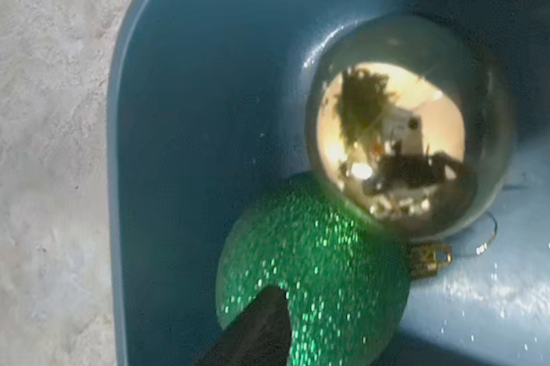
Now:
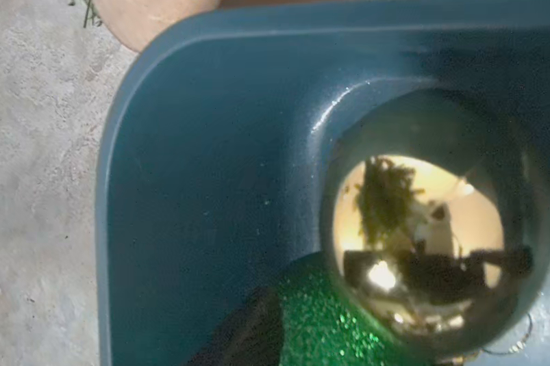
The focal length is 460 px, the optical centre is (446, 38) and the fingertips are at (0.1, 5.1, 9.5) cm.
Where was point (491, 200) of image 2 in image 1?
[456, 104]
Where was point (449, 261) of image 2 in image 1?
[419, 157]
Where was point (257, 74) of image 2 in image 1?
[252, 7]
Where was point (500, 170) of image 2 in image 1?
[466, 78]
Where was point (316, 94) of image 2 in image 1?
[306, 35]
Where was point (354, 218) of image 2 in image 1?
[334, 123]
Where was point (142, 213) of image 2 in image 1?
[148, 126]
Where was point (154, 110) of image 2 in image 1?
[158, 33]
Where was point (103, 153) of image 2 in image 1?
[113, 78]
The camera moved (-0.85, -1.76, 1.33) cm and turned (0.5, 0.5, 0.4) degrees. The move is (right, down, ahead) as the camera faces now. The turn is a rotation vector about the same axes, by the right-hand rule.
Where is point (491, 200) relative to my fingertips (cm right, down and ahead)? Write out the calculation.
Same point in image 1: (456, 104)
Lens distortion: small
Corrected for the turn = (456, 104) rotated by (-0.5, -0.5, -0.4) degrees = (452, 108)
Parallax in y = 108 - 200 = -92 px
Pixels from centre = 108 - 38 = 70 px
Depth = (focal length * move down - pixels from centre * move ahead) / parallax = (460 * (-1.76) - 70 * 1.33) / (-92) = (-809.6 - 93.1) / (-92) = -902.7 / (-92) = 9.8 cm
Right of the camera ~ 1.0 cm
Down from the camera ~ 3.2 cm
Offset = (right, down, depth) - fingertips = (1.0, 3.2, 9.8) - (0.1, 5.1, 9.5) = (0.9, -1.9, 0.3) cm
Between the fingers? maybe
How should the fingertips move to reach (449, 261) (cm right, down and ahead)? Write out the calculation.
Same point in image 1: (419, 157)
Lens distortion: small
Corrected for the turn = (419, 157) rotated by (-0.5, -0.5, -0.4) degrees = (416, 162)
Parallax in y = 162 - 261 = -99 px
Pixels from centre = 162 - 38 = 124 px
Depth = (focal length * move down - pixels from centre * move ahead) / parallax = (460 * (-1.76) - 124 * 1.33) / (-99) = (-809.6 - 164.92) / (-99) = -974.52 / (-99) = 9.8 cm
Right of the camera ~ 0.1 cm
Down from the camera ~ 4.4 cm
Offset = (right, down, depth) - fingertips = (0.1, 4.4, 9.8) - (0.1, 5.1, 9.5) = (0.0, -0.7, 0.3) cm
Between the fingers? maybe
